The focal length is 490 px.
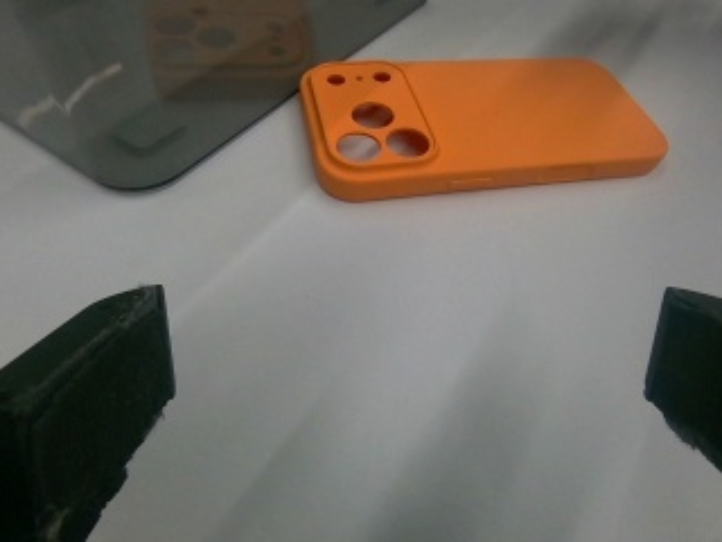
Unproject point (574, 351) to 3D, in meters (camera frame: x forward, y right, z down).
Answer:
(0.161, 0.070, 0.027)

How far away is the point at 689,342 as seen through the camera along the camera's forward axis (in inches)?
2.95

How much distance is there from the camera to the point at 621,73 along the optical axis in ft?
0.87

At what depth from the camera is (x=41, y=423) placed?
0.06m

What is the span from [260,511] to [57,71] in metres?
0.21

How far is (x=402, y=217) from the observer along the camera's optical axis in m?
0.19

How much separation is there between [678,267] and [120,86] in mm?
244

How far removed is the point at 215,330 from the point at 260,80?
13.0 cm

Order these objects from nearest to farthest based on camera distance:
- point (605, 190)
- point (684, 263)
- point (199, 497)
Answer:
point (199, 497) → point (684, 263) → point (605, 190)

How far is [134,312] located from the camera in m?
0.08

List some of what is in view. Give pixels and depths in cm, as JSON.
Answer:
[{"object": "case", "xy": [486, 120], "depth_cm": 20.8}]

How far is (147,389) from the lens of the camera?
79 millimetres

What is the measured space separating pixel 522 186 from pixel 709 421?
145 mm

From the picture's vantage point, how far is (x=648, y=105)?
24.9 centimetres

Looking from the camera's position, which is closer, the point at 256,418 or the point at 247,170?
the point at 256,418

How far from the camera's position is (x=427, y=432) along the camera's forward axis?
5.55 inches

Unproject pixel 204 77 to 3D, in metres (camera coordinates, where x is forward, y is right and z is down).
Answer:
(0.225, -0.072, -0.089)

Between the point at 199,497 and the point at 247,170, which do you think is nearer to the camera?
the point at 199,497
